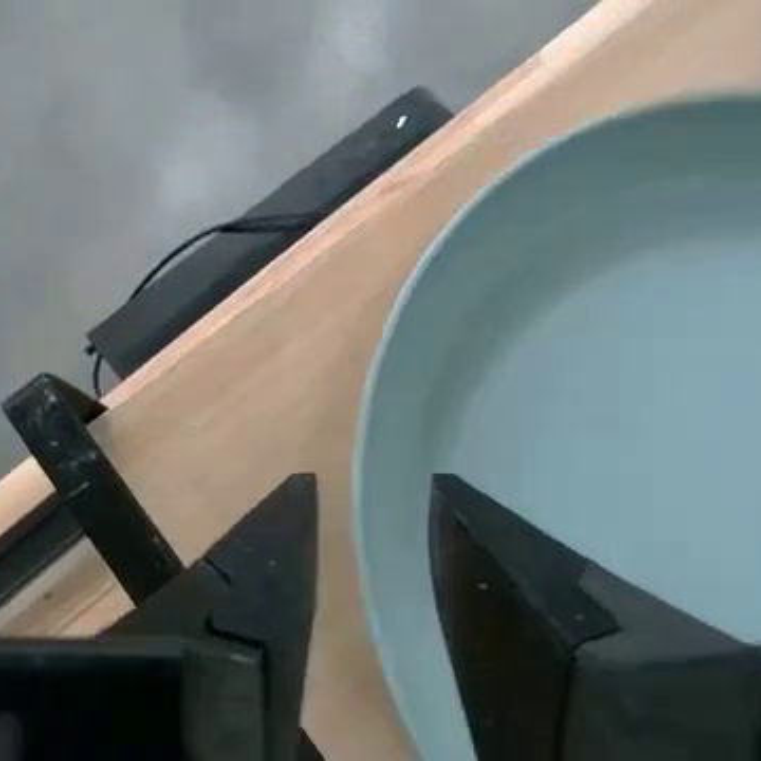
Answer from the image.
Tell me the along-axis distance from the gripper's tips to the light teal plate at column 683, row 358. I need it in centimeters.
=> 4.6
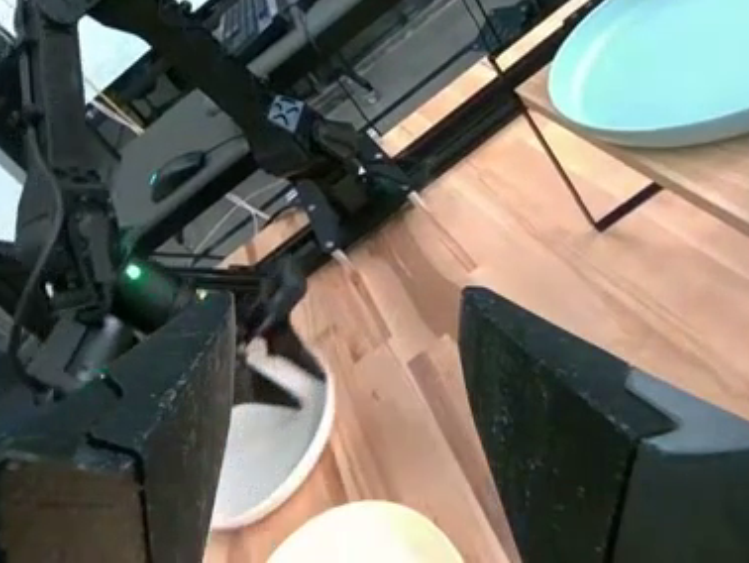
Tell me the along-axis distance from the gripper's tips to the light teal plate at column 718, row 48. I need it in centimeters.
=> 27.0
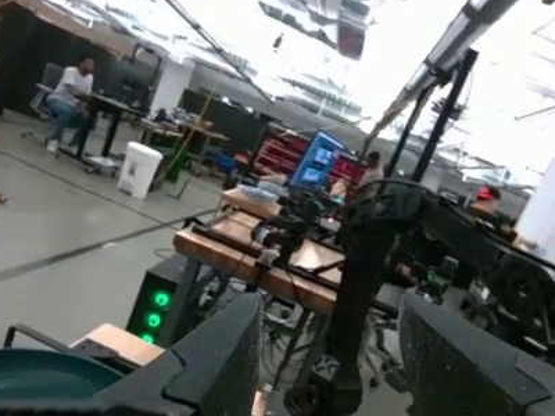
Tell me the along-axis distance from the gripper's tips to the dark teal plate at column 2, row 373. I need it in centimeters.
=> 20.5
